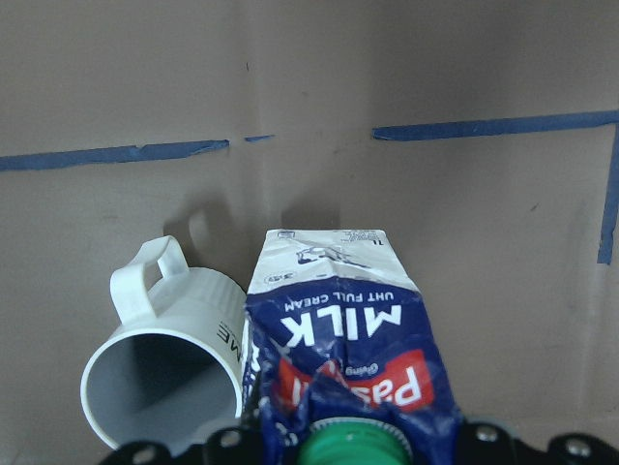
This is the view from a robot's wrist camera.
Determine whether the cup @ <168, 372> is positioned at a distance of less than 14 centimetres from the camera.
no

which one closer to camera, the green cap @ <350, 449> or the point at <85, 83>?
the green cap @ <350, 449>

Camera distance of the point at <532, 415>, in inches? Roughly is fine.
14 inches

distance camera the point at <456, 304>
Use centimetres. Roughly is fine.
32 centimetres

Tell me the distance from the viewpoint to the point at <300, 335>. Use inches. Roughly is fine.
6 inches

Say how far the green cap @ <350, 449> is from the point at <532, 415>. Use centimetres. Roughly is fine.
30 centimetres

